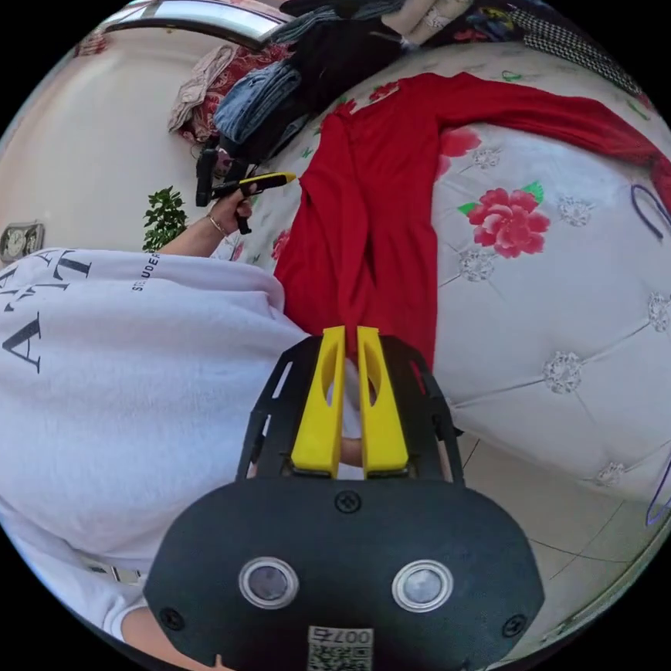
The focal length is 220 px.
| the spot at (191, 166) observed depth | 1091 mm |
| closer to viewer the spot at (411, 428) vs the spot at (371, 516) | the spot at (371, 516) |
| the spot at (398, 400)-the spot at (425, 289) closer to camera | the spot at (398, 400) |
